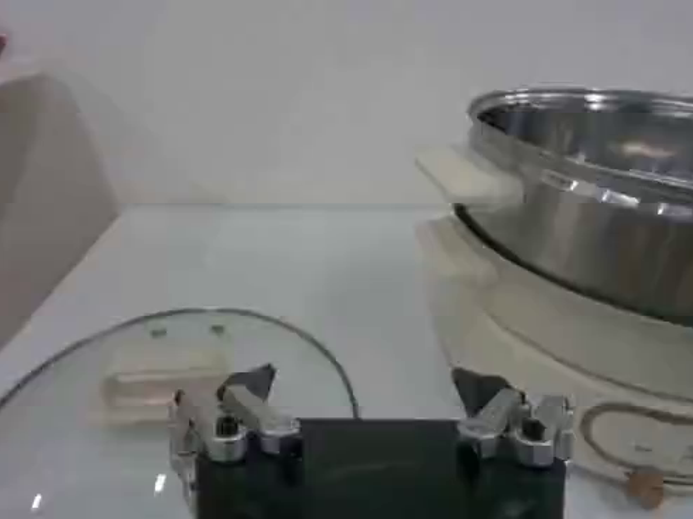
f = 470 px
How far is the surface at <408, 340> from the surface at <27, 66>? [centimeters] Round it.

The distance from the surface at <408, 340> to the surface at <27, 66> is 57 centimetres.

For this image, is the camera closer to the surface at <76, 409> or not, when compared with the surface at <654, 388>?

No

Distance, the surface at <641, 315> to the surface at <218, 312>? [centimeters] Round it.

The actual distance between the surface at <641, 315> and the surface at <218, 312> is close to 38 centimetres.

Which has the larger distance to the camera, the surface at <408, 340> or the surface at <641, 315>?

In terms of distance to the camera, between the surface at <408, 340> and the surface at <641, 315> the larger belongs to the surface at <408, 340>.

